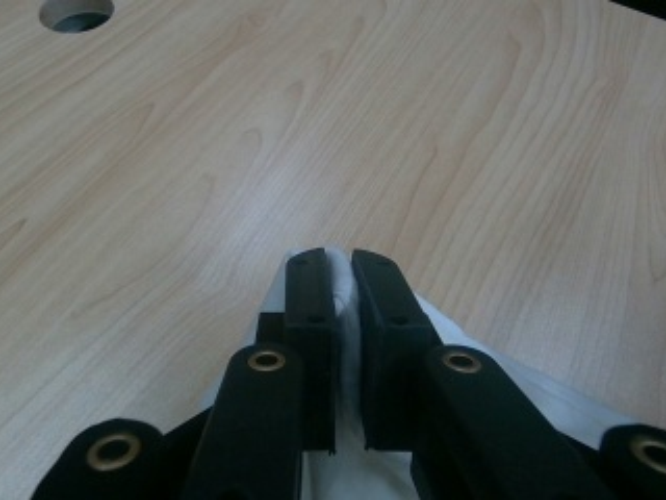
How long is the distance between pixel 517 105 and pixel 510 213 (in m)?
0.088

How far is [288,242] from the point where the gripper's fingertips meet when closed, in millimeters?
113

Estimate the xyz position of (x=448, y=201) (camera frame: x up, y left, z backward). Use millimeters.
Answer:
(26, -61, -250)

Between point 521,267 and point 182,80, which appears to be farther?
point 182,80

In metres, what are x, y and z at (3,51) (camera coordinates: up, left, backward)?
(0.127, 0.211, -0.269)

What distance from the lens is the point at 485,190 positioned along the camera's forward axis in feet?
0.844

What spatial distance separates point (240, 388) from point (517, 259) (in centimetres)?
20.3

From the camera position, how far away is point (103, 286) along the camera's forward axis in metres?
0.200

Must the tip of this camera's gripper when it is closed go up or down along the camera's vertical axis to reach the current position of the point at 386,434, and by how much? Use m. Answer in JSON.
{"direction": "down", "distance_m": 0.025}

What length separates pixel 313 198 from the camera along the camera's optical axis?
240mm

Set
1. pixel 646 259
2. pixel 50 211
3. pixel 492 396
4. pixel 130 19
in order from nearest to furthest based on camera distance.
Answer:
pixel 492 396, pixel 50 211, pixel 646 259, pixel 130 19

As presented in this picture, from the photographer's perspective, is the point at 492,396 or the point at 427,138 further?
the point at 427,138

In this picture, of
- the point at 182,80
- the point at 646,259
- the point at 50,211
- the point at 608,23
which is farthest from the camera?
the point at 608,23

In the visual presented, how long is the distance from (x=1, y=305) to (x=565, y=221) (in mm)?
282

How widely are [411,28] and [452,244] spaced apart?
179 millimetres

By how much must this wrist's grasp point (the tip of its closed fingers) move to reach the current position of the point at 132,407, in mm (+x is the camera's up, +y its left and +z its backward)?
(-56, 81, -62)

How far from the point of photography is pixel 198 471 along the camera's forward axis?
0.159 ft

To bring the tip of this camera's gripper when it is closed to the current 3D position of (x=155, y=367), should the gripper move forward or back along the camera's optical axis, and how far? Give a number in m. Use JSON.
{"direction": "forward", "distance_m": 0.071}

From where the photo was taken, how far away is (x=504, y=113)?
291 millimetres

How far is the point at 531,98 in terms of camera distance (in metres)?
0.301

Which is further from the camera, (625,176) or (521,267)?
(625,176)

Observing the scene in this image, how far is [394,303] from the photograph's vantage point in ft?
0.280

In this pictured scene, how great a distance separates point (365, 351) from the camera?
3.35 inches

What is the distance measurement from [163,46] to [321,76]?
0.106 metres

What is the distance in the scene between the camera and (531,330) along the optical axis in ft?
0.706

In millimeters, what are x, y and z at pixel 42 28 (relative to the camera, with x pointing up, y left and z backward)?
(148, 194, -283)

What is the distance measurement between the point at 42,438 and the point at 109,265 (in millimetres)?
78
